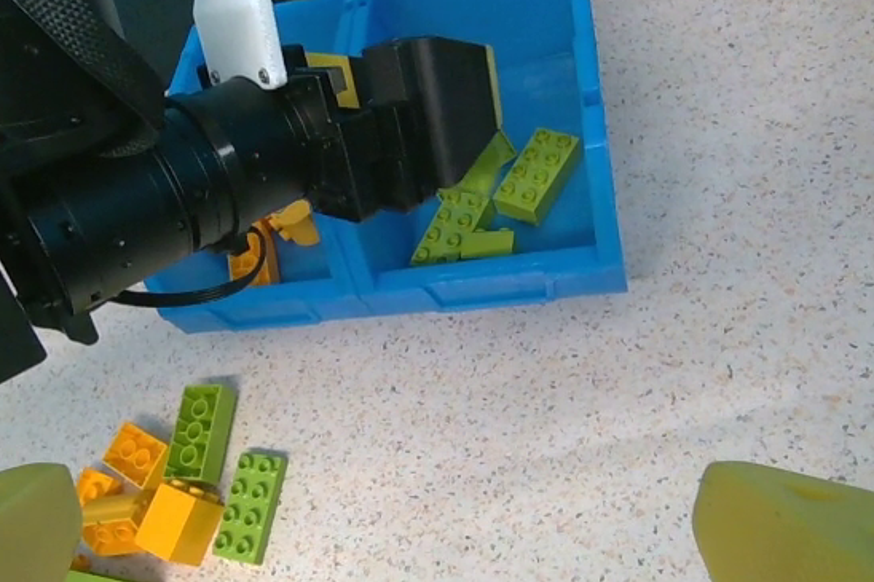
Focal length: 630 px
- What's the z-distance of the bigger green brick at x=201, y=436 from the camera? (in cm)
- 41.4 centimetres.
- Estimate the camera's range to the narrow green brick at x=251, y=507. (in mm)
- 386 millimetres.
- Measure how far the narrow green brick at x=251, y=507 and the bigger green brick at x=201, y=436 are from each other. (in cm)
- 6.0 centimetres.
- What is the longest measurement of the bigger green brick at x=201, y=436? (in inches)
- 2.5 inches.
